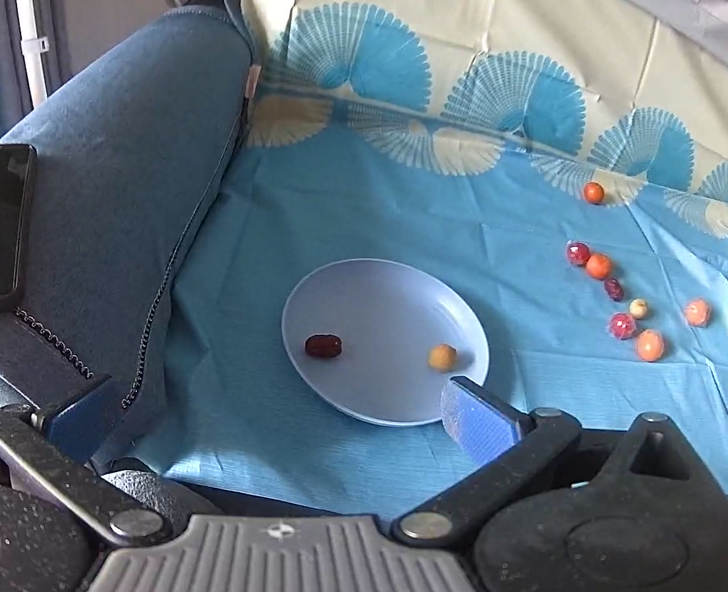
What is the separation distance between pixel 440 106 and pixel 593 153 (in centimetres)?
30.4

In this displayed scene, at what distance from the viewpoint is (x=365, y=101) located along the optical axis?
0.740m

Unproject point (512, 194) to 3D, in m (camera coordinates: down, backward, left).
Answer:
(-0.147, -0.707, -0.226)

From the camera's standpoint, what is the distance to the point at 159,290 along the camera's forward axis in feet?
1.289

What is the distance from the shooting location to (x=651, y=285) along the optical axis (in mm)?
624

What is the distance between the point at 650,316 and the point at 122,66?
716 millimetres

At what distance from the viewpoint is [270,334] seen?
0.440 m

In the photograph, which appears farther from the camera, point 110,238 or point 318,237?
point 318,237

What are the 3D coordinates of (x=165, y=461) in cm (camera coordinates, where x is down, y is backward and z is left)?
(12.4, -32.6, 14.1)

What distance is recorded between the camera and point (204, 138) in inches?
20.30

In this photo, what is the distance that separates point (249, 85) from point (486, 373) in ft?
1.754

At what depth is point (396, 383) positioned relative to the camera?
16.98 inches

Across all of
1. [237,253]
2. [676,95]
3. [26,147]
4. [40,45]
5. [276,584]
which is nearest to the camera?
[276,584]

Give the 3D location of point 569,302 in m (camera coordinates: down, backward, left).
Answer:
(0.011, -0.565, -0.252)

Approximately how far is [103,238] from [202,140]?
0.238 metres

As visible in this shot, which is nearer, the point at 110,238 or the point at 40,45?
the point at 110,238

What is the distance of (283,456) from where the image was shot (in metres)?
0.355

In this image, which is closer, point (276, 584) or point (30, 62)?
point (276, 584)

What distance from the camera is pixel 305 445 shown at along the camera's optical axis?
0.373 meters

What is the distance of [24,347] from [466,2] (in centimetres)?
73.8

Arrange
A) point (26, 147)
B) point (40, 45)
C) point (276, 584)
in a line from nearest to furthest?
point (276, 584), point (26, 147), point (40, 45)

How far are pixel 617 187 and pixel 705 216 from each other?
0.235m

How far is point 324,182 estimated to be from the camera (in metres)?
0.640
